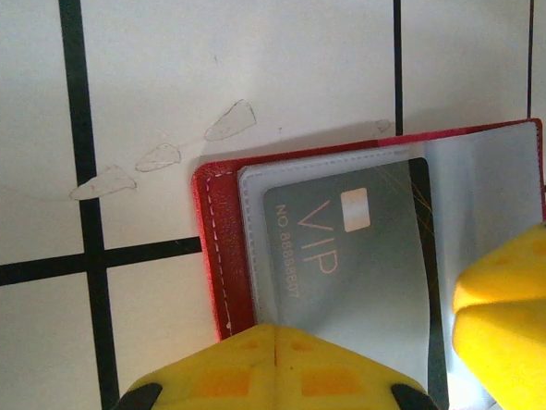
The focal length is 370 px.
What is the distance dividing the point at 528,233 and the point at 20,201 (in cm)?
14.0

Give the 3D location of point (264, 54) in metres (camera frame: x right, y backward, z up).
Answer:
(-0.002, -0.096, 0.039)

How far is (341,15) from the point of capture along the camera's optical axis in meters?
0.110

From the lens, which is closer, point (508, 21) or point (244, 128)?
point (244, 128)

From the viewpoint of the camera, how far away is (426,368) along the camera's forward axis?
0.391 ft

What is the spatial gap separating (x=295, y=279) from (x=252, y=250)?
0.014 metres

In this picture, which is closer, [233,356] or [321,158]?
[233,356]

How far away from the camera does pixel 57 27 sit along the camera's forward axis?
7.0 centimetres

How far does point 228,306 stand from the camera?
0.290 ft

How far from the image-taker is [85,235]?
7.4cm

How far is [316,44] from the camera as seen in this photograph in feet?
0.346

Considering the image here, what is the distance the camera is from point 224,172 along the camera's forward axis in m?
0.086

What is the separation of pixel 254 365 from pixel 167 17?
0.077m

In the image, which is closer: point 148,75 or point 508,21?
point 148,75

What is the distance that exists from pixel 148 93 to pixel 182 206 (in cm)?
2.6

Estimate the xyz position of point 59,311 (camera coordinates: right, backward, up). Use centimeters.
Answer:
(-4.3, -7.2, -2.1)

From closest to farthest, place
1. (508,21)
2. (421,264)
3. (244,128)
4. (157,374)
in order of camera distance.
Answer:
(157,374), (244,128), (421,264), (508,21)

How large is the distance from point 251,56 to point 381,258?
66 millimetres

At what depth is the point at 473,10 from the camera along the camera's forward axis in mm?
150

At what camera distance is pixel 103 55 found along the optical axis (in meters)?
0.075

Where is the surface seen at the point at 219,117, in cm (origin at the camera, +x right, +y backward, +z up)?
(-1.3, -9.0, 2.1)

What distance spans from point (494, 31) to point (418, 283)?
0.392 feet

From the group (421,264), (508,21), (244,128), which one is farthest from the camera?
(508,21)
